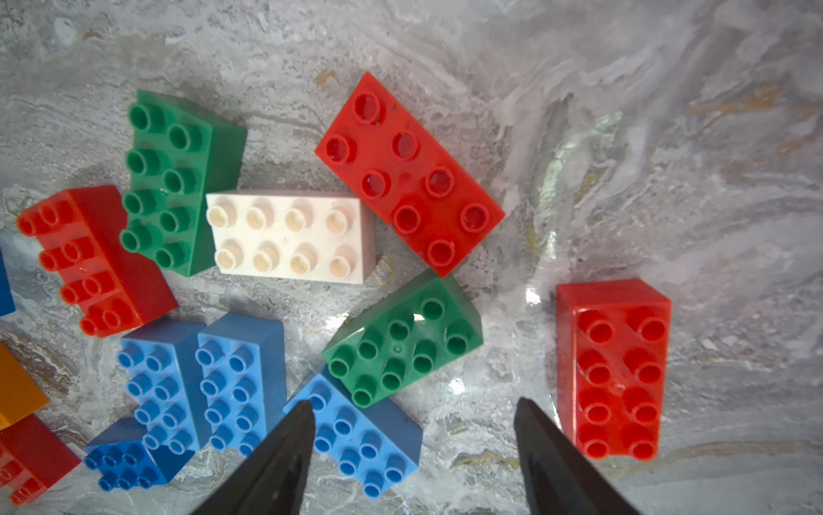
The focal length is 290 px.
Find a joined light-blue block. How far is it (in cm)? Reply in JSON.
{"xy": [373, 438], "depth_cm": 13.3}
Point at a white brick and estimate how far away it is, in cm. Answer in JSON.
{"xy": [307, 233], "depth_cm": 11.1}
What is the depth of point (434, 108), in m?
0.110
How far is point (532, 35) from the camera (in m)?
0.099
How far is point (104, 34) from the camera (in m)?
0.123
